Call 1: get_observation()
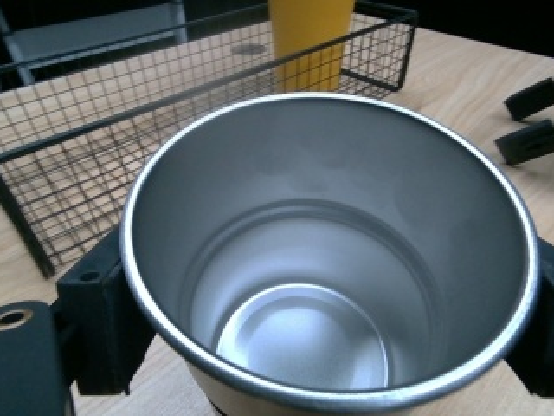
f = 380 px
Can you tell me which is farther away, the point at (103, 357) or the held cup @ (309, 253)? held cup @ (309, 253)
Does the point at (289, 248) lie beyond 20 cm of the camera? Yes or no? No.
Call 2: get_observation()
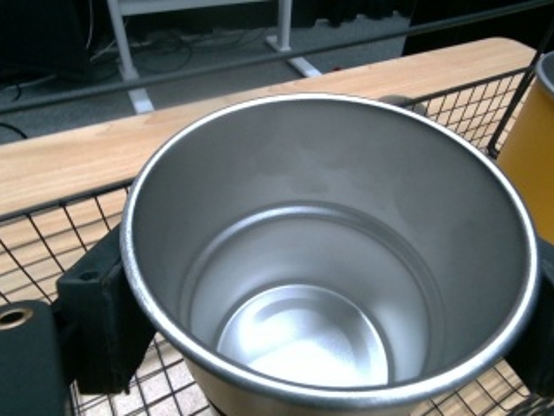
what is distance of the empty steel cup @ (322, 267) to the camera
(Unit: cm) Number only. 11.8
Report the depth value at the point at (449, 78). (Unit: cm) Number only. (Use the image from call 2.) 40.1
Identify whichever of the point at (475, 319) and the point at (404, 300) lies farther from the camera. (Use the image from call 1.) point at (404, 300)
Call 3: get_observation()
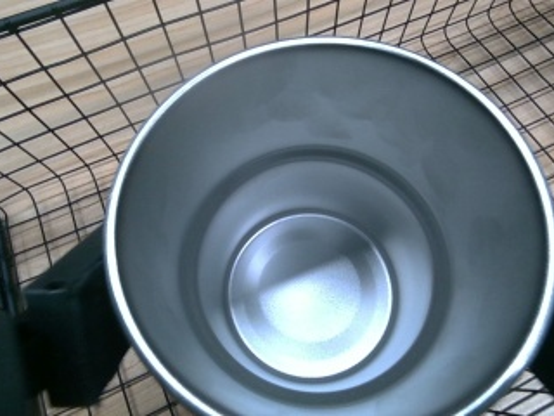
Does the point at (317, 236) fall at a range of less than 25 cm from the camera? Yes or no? Yes.
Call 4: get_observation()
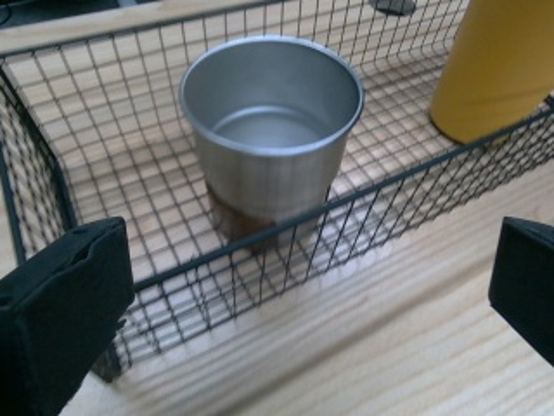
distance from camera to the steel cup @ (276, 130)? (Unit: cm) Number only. 20.8
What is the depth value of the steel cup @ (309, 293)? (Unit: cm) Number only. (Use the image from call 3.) 12.1
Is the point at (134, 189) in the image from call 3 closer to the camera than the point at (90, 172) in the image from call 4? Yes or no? Yes.
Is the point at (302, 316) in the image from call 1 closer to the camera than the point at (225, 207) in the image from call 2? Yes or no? No.
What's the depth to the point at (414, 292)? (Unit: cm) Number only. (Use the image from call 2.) 9.8
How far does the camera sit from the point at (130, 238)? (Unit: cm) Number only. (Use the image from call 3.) 6.6
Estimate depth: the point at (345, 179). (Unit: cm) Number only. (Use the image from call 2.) 10.1
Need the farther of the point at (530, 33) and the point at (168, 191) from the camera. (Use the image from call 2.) point at (530, 33)
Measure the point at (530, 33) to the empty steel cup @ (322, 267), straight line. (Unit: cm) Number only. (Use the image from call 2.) 132.5
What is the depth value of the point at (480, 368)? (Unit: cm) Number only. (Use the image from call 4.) 18.4
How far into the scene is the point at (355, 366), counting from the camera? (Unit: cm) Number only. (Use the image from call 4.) 18.0
